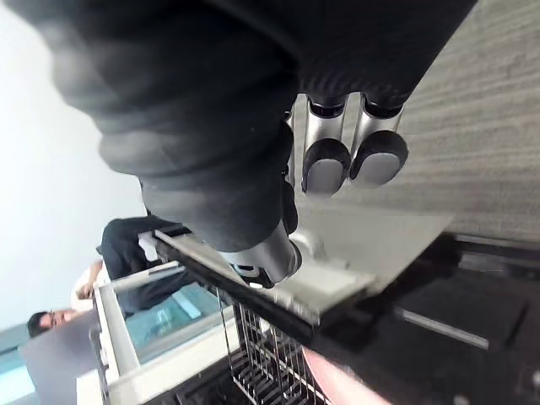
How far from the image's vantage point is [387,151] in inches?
4.43

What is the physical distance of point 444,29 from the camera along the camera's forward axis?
65 mm

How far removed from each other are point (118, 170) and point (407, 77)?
3.62 inches

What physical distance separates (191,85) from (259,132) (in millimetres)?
19

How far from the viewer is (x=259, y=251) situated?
0.088 meters

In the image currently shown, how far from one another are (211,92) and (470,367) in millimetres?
152

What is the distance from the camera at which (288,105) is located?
0.070 meters

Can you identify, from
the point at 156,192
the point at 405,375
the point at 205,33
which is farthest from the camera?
the point at 405,375

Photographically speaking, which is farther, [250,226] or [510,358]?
[510,358]

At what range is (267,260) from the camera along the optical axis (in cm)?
9.4

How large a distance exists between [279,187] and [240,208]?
0.048 feet

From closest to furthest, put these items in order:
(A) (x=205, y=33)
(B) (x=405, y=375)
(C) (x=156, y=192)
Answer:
(A) (x=205, y=33)
(C) (x=156, y=192)
(B) (x=405, y=375)

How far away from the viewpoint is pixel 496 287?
17.8 cm

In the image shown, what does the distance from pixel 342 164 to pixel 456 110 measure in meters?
0.582

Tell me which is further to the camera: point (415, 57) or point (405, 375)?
point (405, 375)

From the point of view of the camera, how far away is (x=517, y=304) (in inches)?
6.13

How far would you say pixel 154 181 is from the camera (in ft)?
0.214

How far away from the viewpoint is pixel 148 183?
0.224 feet

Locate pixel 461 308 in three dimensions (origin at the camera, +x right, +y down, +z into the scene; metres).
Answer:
(0.122, 0.060, 0.157)

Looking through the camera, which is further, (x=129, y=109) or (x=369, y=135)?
(x=369, y=135)

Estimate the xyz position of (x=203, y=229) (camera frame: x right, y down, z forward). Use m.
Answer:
(-0.018, 0.005, 0.078)

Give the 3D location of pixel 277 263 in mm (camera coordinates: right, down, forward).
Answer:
(5, 20, 98)

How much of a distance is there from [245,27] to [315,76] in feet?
0.098
